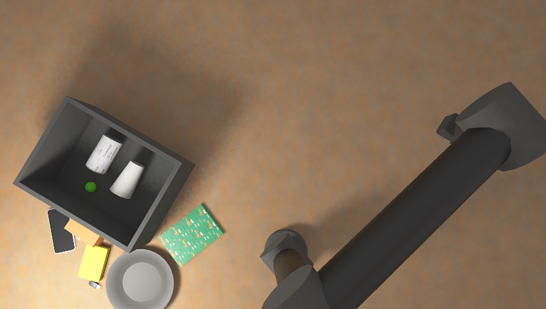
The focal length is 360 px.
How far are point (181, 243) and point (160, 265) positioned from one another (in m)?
0.100

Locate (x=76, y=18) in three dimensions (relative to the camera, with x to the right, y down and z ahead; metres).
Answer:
(-0.682, -0.474, 1.236)

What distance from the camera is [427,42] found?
1.213 meters

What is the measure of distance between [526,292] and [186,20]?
145.5 centimetres

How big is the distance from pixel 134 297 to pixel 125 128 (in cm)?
56.1

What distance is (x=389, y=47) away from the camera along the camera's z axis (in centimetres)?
121.4

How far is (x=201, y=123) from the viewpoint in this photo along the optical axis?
1.209 meters

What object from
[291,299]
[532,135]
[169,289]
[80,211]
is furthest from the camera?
[169,289]

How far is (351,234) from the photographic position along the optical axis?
1.181 metres

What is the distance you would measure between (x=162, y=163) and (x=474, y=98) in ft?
3.538

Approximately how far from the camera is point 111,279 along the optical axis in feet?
3.831

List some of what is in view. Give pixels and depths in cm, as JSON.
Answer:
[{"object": "sponge", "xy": [94, 262], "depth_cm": 116.3}, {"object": "plate", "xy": [139, 281], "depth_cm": 117.9}, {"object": "book", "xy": [190, 235], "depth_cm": 118.0}, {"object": "can", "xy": [103, 154], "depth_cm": 114.2}]

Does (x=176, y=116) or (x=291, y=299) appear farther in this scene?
(x=176, y=116)

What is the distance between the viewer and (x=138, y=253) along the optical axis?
1.170 m

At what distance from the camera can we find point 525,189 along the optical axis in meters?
1.181

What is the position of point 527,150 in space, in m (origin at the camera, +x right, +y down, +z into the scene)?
(0.421, -0.007, 0.588)

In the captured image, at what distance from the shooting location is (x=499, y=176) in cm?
118.4

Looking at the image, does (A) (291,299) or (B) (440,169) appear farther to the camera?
(B) (440,169)
